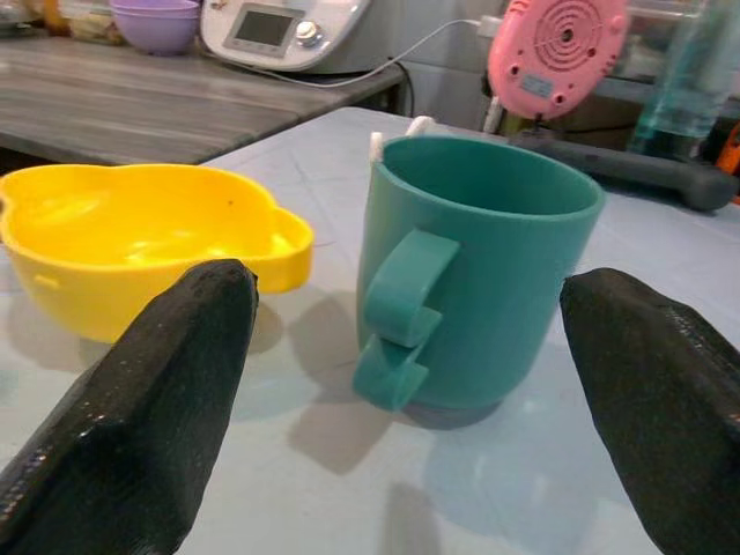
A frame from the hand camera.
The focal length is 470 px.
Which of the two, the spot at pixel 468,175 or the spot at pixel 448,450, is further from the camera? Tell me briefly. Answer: The spot at pixel 468,175 lies farther out.
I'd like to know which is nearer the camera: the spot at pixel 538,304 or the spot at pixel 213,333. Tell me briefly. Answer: Going with the spot at pixel 213,333.
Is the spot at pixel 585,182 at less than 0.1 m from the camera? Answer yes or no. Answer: No
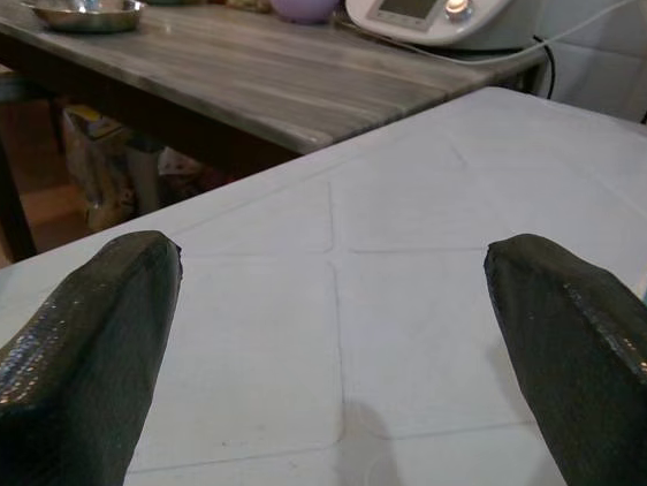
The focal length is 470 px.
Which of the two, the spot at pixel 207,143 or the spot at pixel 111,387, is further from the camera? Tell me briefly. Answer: The spot at pixel 207,143 lies farther out.
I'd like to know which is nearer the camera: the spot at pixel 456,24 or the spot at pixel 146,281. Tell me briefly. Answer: Going with the spot at pixel 146,281.
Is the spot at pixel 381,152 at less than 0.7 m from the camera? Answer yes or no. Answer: Yes
